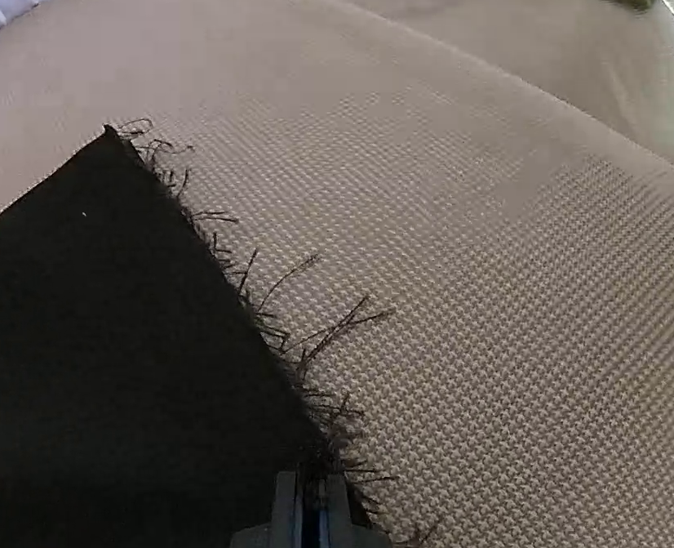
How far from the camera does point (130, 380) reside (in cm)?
13.9

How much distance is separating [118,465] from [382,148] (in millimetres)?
154

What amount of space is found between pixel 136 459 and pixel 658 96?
16.69 inches

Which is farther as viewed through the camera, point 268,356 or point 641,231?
point 641,231

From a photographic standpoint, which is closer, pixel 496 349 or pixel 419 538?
pixel 419 538

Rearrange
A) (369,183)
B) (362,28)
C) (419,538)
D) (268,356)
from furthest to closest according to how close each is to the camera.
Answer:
(362,28) → (369,183) → (268,356) → (419,538)

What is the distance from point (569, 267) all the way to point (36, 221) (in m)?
0.204

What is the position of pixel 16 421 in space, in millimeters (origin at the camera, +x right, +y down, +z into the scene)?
(-103, 43, 132)

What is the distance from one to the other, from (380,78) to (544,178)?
0.309ft

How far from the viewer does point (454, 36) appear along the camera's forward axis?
13.40 inches

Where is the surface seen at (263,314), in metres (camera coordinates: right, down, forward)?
(-0.024, 0.013, 0.159)

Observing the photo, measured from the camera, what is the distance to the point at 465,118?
0.212 metres

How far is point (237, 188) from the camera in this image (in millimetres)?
197

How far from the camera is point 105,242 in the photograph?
0.167 metres

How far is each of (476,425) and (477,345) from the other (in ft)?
0.084

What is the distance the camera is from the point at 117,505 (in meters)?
0.118

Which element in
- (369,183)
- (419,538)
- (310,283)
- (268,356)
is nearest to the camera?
(419,538)

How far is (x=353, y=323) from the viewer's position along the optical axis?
0.509 feet

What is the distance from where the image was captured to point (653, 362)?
0.464ft

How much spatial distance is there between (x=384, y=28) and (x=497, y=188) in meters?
0.137

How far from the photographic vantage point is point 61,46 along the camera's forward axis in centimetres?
31.9

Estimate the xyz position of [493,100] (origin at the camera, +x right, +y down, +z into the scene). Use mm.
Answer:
(73, -84, 220)

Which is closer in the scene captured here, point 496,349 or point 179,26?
point 496,349
